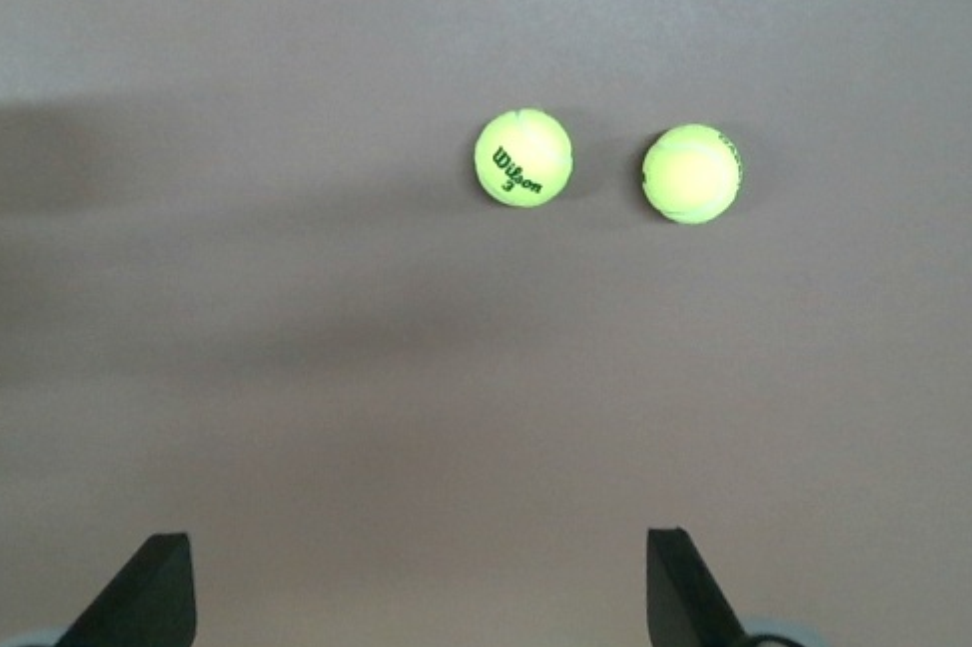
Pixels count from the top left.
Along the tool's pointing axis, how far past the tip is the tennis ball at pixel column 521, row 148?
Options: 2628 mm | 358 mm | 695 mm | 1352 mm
358 mm
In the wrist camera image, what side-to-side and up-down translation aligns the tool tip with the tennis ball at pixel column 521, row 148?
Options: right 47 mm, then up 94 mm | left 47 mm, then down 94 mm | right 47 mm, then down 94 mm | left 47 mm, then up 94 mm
right 47 mm, then up 94 mm
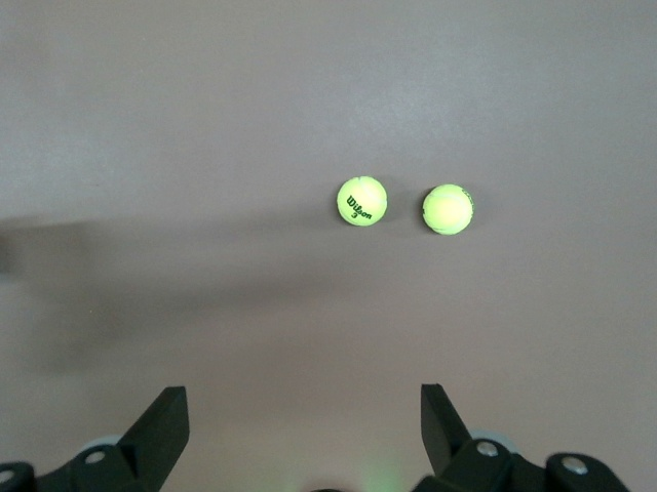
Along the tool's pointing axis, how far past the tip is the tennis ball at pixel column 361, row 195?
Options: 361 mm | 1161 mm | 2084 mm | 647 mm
361 mm
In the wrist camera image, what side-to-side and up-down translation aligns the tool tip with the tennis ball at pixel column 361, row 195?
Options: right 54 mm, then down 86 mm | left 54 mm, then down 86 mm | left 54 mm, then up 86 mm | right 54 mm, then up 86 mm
right 54 mm, then up 86 mm
